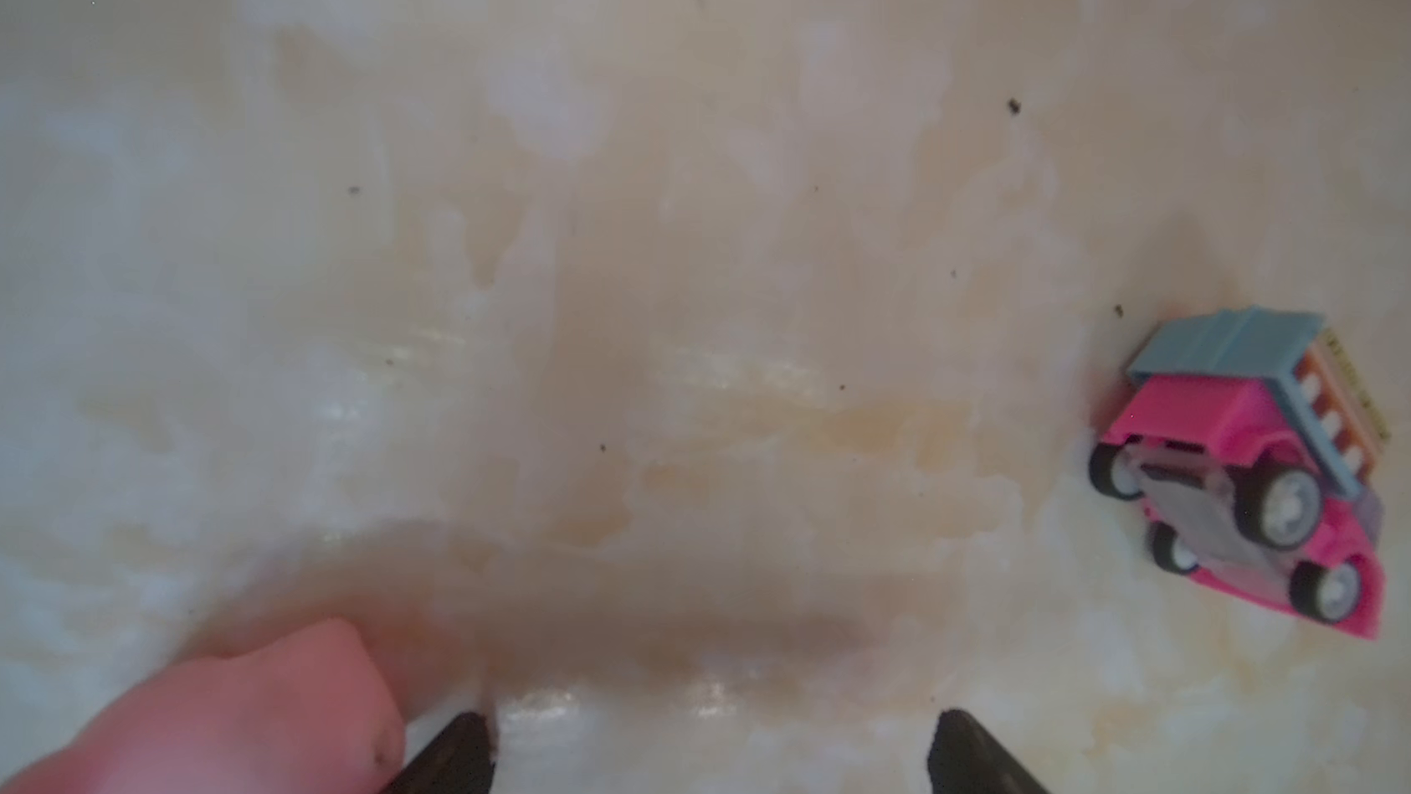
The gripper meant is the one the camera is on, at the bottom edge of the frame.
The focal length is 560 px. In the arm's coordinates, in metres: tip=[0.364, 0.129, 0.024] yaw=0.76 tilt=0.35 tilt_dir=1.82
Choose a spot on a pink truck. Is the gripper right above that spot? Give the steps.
Pink truck: at (1239, 472)
Where the gripper would land: (691, 695)
Error right in the image ≈ 0.085 m
Error up in the image ≈ 0.043 m
Image right, in the arm's axes = (cos(yaw), sin(yaw)) = (cos(0.76), sin(0.76)) = (0.725, 0.689)
Image up, in the arm's axes = (-sin(yaw), cos(yaw)) = (-0.689, 0.725)
Move = error right * image right + error up * image up = 0.085 * (0.725, 0.689) + 0.043 * (-0.689, 0.725) = (0.032, 0.090) m
Target = tip + move = (0.364, 0.129) + (0.032, 0.090) = (0.396, 0.219) m
Distance to move = sqrt(0.032^2 + 0.090^2) = 0.096 m
Lined up (within 0.02 m)? 0.096 >= 0.02, so no
